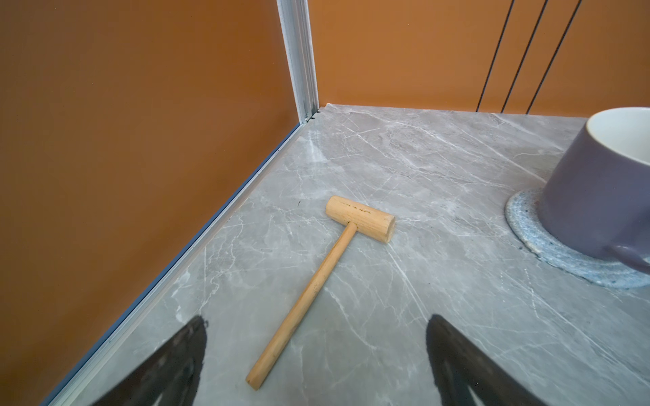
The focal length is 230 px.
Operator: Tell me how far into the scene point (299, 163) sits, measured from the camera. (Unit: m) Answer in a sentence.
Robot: As far as I can tell, point (299, 163) is 0.360 m from the camera.
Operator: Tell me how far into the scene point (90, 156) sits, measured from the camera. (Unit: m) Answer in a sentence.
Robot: As far as I can tell, point (90, 156) is 0.221 m from the camera.
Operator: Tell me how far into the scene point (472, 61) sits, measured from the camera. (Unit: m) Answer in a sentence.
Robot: As far as I can tell, point (472, 61) is 0.378 m from the camera.
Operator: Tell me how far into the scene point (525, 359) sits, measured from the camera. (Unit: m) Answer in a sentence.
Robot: As far as I can tell, point (525, 359) is 0.157 m from the camera.
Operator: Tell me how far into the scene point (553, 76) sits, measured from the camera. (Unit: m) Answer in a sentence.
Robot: As far as I can tell, point (553, 76) is 0.350 m from the camera.
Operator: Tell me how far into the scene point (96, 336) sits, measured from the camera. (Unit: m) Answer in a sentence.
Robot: As far as I can tell, point (96, 336) is 0.249 m from the camera.
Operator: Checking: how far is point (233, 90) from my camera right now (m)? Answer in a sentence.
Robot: The camera is separated from point (233, 90) by 0.363 m.
